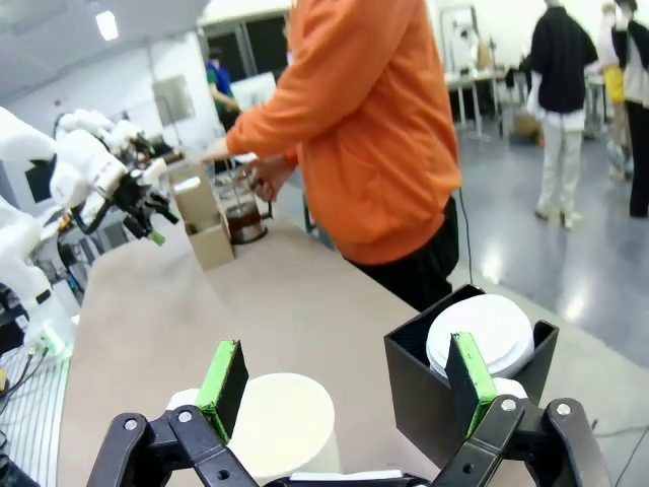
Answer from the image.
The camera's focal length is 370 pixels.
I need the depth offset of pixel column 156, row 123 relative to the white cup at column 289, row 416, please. ~5539 mm.
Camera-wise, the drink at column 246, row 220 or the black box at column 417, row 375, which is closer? The black box.
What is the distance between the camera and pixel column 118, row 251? ~1081 mm.
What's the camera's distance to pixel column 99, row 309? ~767 mm.
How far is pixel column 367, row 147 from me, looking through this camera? ~631 mm.
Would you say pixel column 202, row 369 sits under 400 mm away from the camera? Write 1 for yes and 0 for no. 0
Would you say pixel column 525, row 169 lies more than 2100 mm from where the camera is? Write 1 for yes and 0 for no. 1
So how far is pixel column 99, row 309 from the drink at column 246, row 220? ~428 mm.
